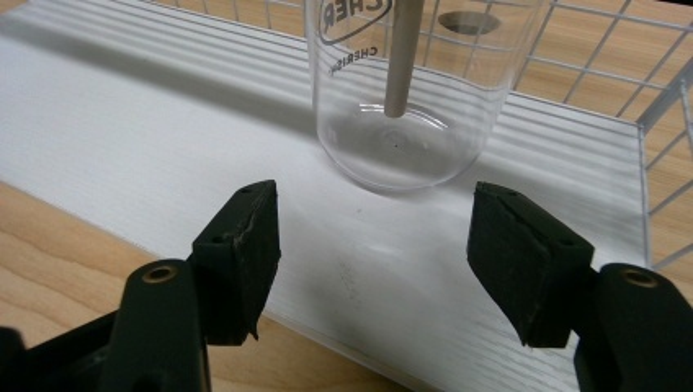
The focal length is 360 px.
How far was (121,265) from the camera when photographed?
0.14m

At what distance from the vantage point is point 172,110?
0.18 m

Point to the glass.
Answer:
(409, 105)

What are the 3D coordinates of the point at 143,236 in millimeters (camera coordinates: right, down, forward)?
(-78, 15, 136)

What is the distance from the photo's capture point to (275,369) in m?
0.12

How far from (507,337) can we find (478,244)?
1.51 inches

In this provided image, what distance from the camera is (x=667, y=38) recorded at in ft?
0.80

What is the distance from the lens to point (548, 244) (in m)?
0.07

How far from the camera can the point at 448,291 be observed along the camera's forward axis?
0.396ft

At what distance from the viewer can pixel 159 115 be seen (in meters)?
0.18

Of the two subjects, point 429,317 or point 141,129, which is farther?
point 141,129

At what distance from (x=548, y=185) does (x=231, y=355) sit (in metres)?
0.14

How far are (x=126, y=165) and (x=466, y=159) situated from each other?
14.8 centimetres

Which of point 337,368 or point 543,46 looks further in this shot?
point 543,46

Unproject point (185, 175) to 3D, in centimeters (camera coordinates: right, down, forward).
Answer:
(-6.9, -0.9, 15.3)

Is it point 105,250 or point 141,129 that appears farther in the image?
point 141,129

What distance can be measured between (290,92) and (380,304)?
0.12 meters

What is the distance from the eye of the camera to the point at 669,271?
14.2 cm
